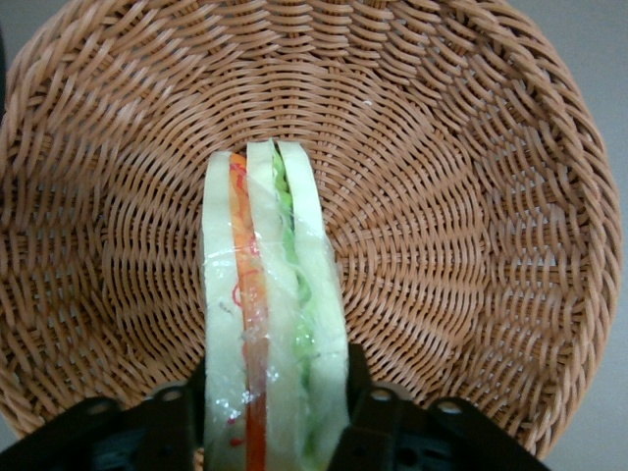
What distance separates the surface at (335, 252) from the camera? 20.8 centimeters
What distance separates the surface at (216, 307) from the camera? 13.2 centimeters
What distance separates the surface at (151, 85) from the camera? 18.9 centimeters
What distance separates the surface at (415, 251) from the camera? 20.7 centimeters
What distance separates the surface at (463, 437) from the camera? 9.5 centimeters
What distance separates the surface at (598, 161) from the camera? 16.3 centimeters
